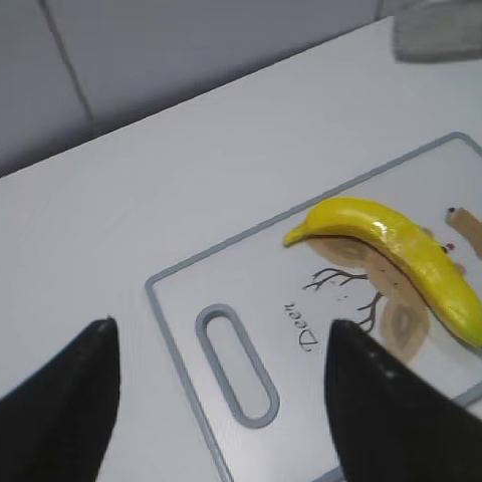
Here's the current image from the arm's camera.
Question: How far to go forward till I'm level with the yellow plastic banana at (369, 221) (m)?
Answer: Roughly 0.313 m ahead of the tips.

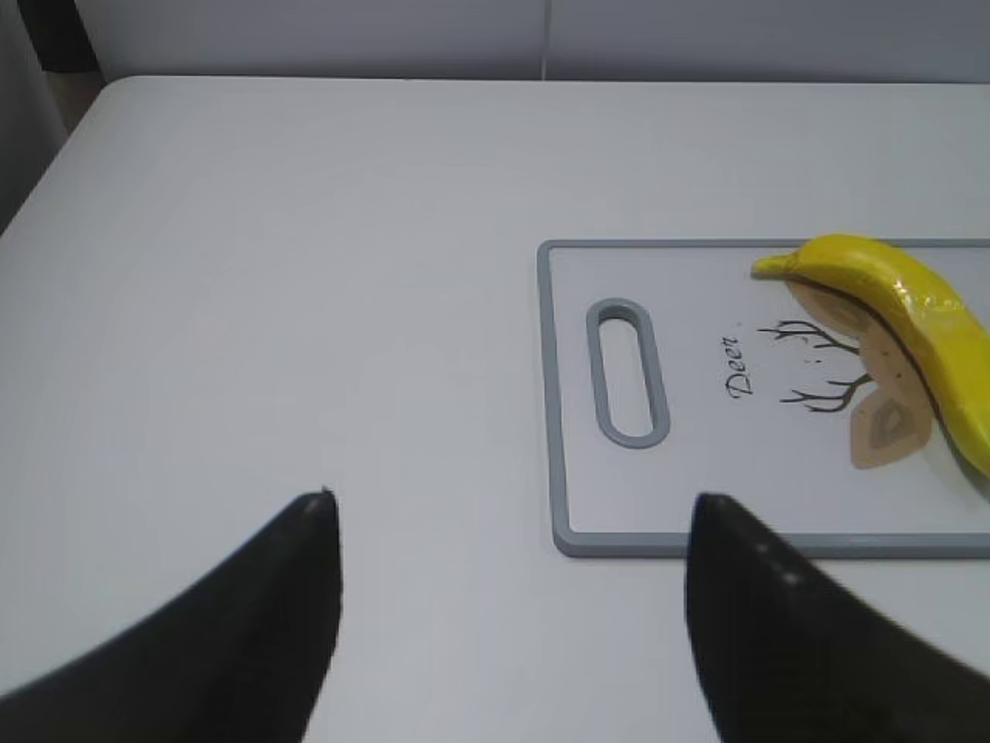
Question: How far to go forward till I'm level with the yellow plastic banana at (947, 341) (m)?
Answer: Roughly 0.292 m ahead of the tips.

